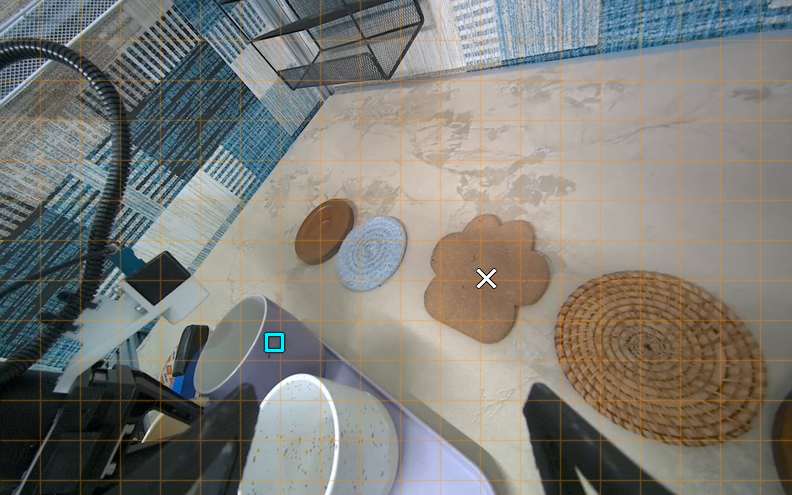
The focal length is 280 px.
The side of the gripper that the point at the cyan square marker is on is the left.
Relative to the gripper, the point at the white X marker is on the right.
